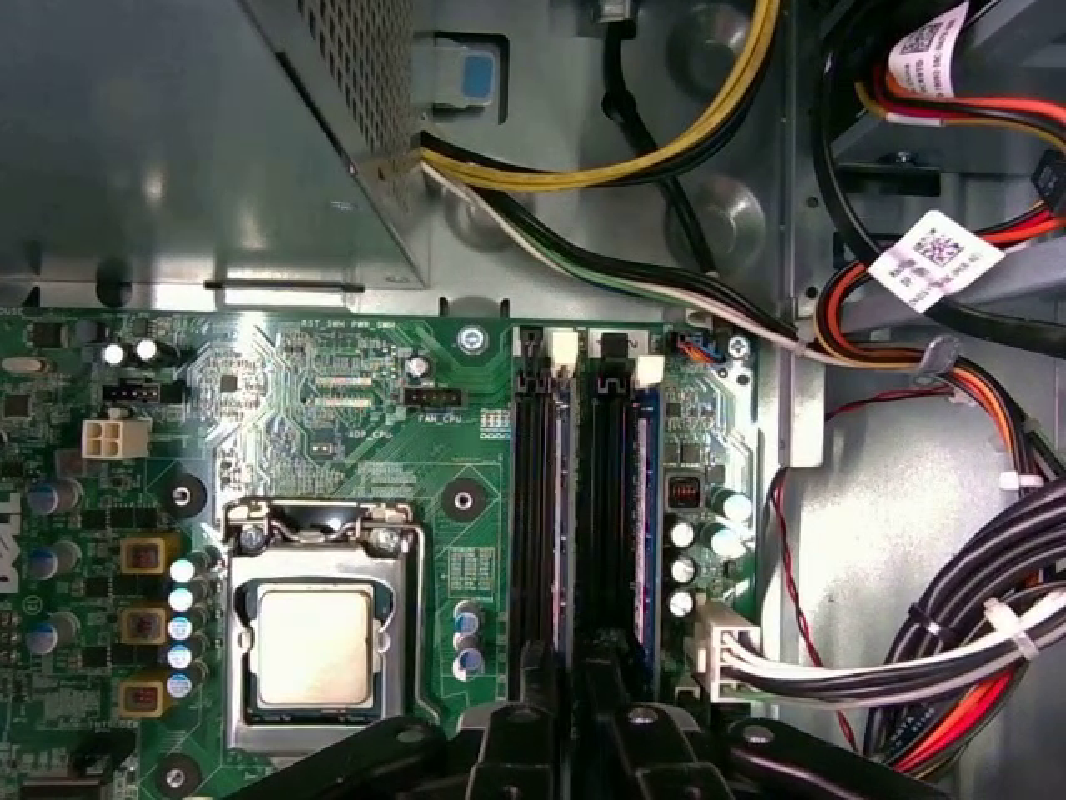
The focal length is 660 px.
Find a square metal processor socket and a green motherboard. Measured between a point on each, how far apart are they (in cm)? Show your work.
Square metal processor socket: at (312, 654), depth ≈ 17.2 cm
Green motherboard: at (187, 454), depth ≈ 17.6 cm
Offset across the image ≈ 6.3 cm
Depth offset = 17.6 - 17.2 = 0.4 cm
Straight-line distance = √(offset across the image² + depth offset²) = √(6.3² + 0.4²) = 6.3 cm
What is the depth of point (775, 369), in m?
0.19
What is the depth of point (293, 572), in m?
0.17
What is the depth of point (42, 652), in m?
0.17
